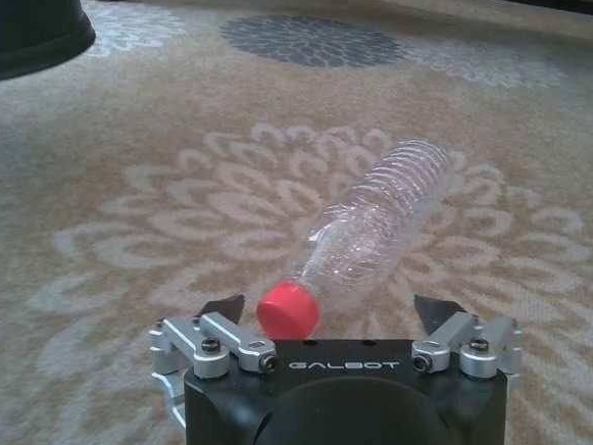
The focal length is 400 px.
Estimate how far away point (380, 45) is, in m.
0.814
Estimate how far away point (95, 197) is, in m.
0.331
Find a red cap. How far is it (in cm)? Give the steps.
Pixel: (287, 311)
Endpoints: (256, 310), (317, 310)
Apparent span = 317 − 256 = 61 px
True span ≈ 3.3 cm
Distance from the camera = focal length × true span / apparent span = 400 × 3.3 / 61 = 21.6 cm
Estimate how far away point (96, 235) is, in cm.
29.5
